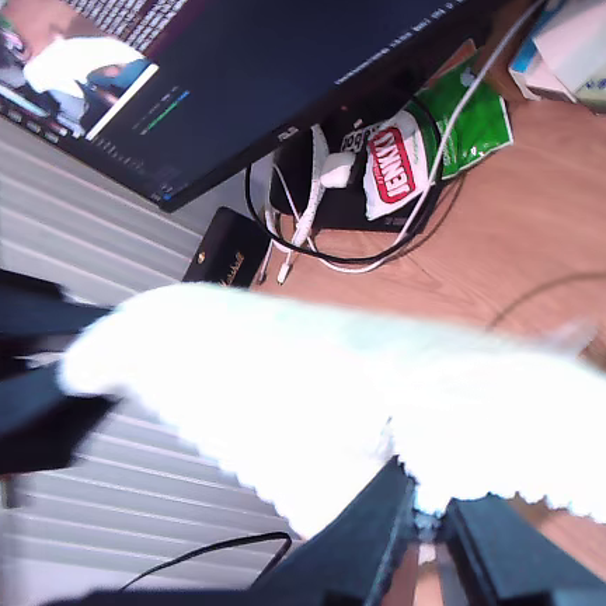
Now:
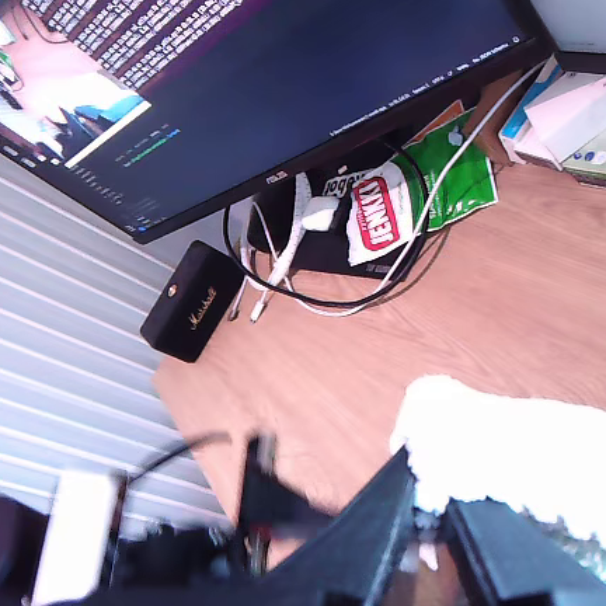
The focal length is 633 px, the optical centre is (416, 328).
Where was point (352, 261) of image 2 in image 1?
[370, 216]
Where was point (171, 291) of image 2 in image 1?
[201, 258]
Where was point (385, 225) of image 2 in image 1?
[400, 176]
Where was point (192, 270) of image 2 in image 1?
[219, 235]
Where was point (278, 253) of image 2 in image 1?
[300, 213]
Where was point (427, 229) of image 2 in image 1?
[441, 177]
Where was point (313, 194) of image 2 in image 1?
[330, 151]
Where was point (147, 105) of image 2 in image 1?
[155, 68]
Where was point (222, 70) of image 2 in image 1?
[221, 25]
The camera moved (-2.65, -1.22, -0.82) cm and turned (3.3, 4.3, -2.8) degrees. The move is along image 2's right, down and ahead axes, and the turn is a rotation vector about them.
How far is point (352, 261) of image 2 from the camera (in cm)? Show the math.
Match in image 1: (370, 216)
Lens distortion: small
Without the rotation = (370, 216) rotated by (-3.3, -4.3, 2.8) degrees = (327, 249)
Shift in x = 327 - 352 = -25 px
Pixels from centre = 327 - 416 = -89 px
Depth = (focal length × move right - pixels from centre × move ahead) / shift = (633 × (-2.65) - (-89) × (-0.82)) / (-25) = (-1677.45 - 72.98) / (-25) = -1750.43 / (-25) = 70.0 cm
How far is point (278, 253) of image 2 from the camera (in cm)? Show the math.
Match in image 1: (300, 213)
Lens distortion: small
Without the rotation = (300, 213) rotated by (-3.3, -4.3, 2.8) degrees = (256, 242)
Shift in x = 256 - 278 = -22 px
Pixels from centre = 256 - 416 = -160 px
Depth = (focal length × move right - pixels from centre × move ahead) / shift = (633 × (-2.65) - (-160) × (-0.82)) / (-22) = (-1677.45 - 131.2) / (-22) = -1808.65 / (-22) = 82.2 cm
